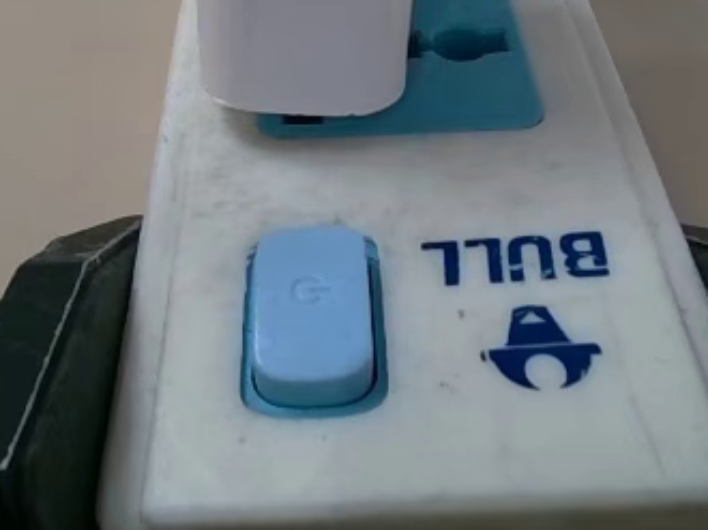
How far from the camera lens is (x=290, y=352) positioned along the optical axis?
7.2cm

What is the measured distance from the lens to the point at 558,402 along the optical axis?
7.2 cm

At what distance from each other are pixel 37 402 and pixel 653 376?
1.94 inches

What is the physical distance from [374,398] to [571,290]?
0.069 feet

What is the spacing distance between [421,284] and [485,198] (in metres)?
0.01

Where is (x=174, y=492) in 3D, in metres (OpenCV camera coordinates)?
(-0.014, 0.017, 0.067)

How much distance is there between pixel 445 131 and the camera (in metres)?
0.09

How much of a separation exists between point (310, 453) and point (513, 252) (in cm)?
2.7

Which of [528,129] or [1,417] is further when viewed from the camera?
[528,129]

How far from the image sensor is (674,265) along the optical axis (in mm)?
79

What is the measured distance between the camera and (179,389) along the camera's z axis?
7.3cm

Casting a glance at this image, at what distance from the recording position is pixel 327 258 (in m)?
0.08

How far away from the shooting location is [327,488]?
6.7 centimetres

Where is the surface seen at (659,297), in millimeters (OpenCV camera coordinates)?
(27, 3, 77)

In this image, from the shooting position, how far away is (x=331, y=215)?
0.08 m

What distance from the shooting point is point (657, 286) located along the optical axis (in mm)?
77

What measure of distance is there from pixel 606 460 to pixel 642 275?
1.8 centimetres

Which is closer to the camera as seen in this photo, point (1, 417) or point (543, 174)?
point (1, 417)

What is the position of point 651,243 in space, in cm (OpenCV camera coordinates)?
(2.8, -0.2, 8.0)
